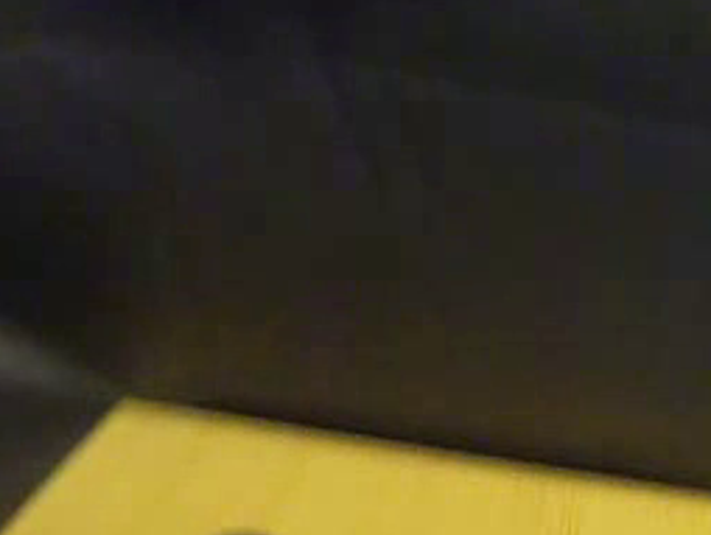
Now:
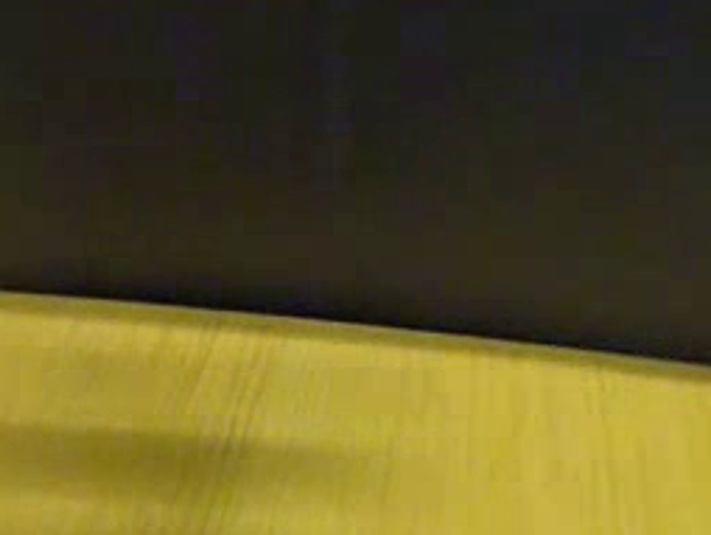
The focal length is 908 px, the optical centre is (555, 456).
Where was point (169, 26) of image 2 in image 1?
[610, 329]
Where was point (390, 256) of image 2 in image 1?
[674, 443]
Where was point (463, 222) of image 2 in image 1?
out of view
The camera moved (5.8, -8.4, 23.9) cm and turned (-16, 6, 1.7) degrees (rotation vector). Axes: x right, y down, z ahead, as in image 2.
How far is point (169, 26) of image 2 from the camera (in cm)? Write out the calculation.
Same point in image 1: (610, 329)
Lens distortion: too large to triangulate
Depth by eye ≈ 15.4 cm
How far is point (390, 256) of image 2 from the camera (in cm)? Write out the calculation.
Same point in image 1: (674, 443)
Lens distortion: too large to triangulate
Depth by eye ≈ 24.5 cm
